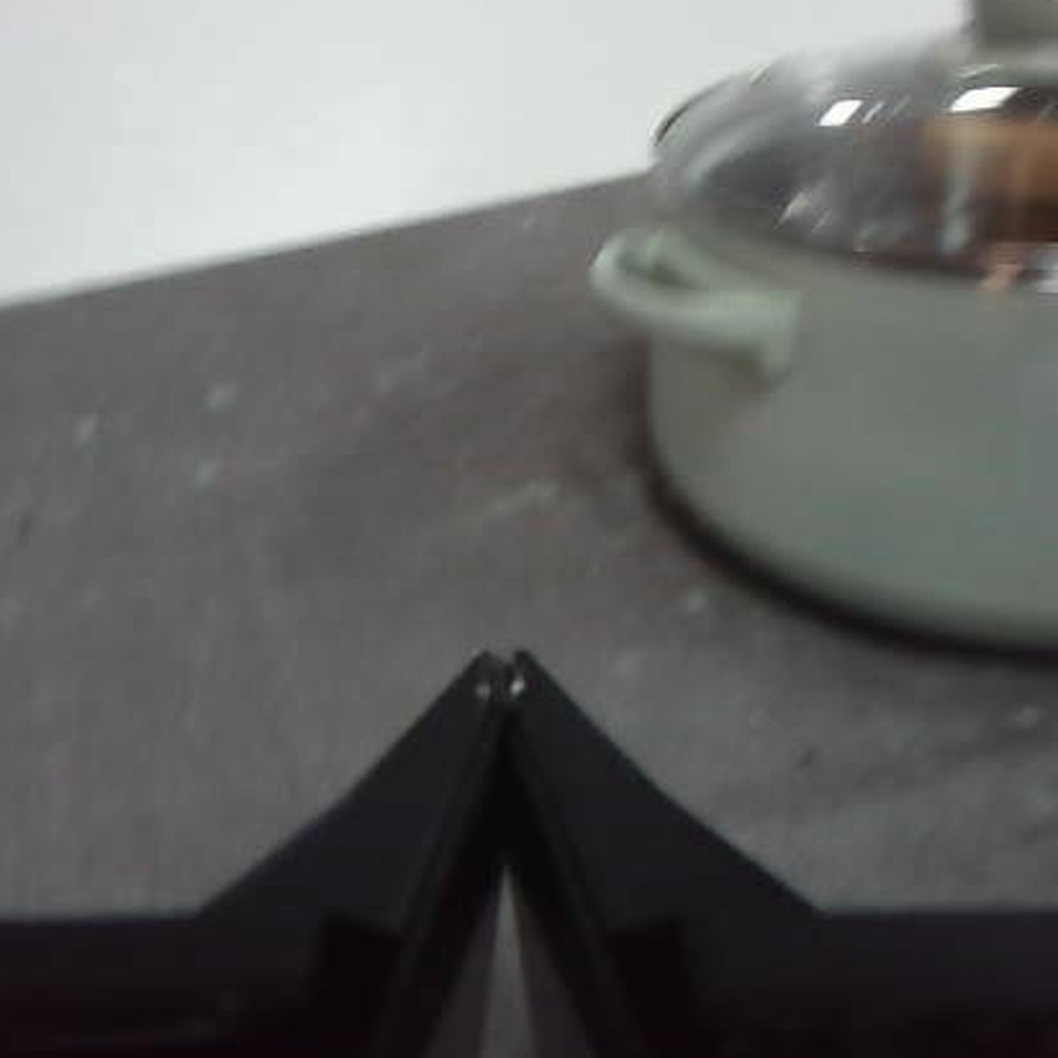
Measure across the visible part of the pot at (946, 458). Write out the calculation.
Actual span: about 19.2 cm
Edge pixels: (947, 32), (947, 640)
Apparent span = 640 - 32 = 608 px
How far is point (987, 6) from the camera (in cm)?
35.5
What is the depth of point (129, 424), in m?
0.555
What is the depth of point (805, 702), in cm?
35.8
